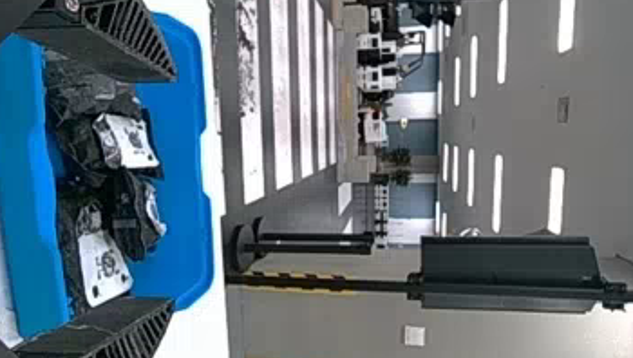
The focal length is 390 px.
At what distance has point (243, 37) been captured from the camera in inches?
108.35

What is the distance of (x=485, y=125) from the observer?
7.290 m

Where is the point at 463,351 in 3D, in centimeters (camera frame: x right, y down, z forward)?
(92.7, 108.8, 241.6)

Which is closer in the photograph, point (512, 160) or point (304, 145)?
point (304, 145)

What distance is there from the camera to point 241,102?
2.742 metres

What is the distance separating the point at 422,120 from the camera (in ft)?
35.354

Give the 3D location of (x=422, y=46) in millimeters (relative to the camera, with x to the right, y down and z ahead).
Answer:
(2840, -3571, 10579)

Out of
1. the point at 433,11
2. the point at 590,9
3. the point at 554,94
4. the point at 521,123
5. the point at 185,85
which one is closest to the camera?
the point at 185,85

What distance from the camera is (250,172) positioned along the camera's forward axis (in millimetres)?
2888

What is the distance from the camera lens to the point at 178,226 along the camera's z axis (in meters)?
0.488

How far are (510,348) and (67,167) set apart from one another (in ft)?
8.757

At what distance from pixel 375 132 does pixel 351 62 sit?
2.597 metres

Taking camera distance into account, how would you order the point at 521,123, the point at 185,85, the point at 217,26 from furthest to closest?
the point at 521,123
the point at 217,26
the point at 185,85

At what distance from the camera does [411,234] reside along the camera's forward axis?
11025 millimetres

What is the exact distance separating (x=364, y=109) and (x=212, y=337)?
9.207 metres

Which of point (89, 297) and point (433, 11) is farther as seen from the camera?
point (433, 11)

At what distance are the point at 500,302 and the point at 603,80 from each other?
8.428 feet

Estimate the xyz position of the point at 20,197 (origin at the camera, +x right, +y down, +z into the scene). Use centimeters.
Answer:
(-21.2, 1.4, 27.9)

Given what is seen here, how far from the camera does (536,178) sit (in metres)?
4.690

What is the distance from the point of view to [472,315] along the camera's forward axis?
2389 mm

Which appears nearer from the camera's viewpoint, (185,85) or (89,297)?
(89,297)

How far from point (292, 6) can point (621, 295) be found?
11.631 ft

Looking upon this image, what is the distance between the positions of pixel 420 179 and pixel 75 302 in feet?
36.243
